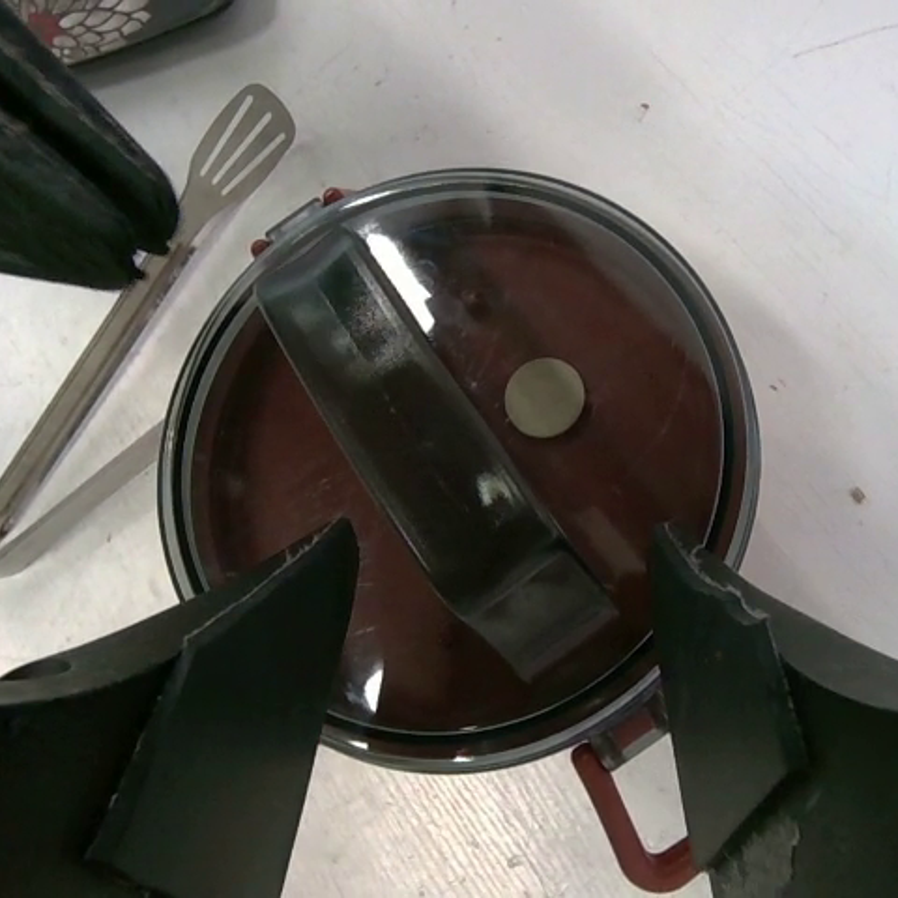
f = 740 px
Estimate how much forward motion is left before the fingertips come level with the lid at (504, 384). 2.1 in.
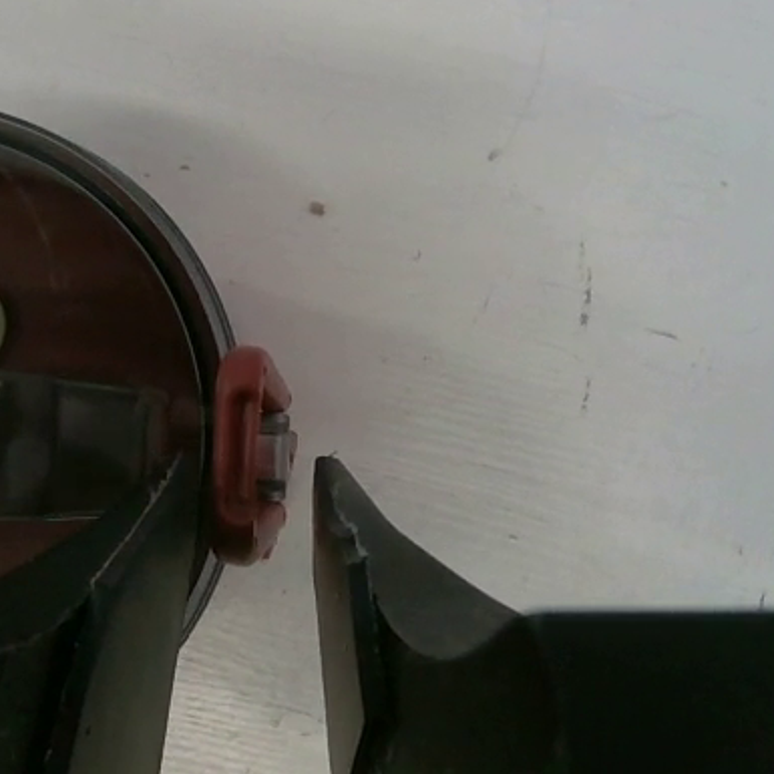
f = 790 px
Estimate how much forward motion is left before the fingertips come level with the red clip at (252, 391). 0.6 in.
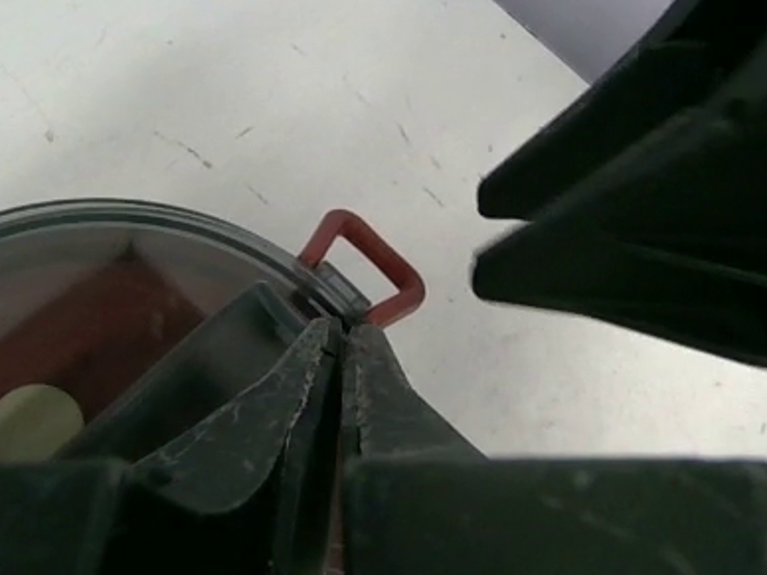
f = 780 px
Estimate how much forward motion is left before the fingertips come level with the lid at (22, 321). 0.8 in.
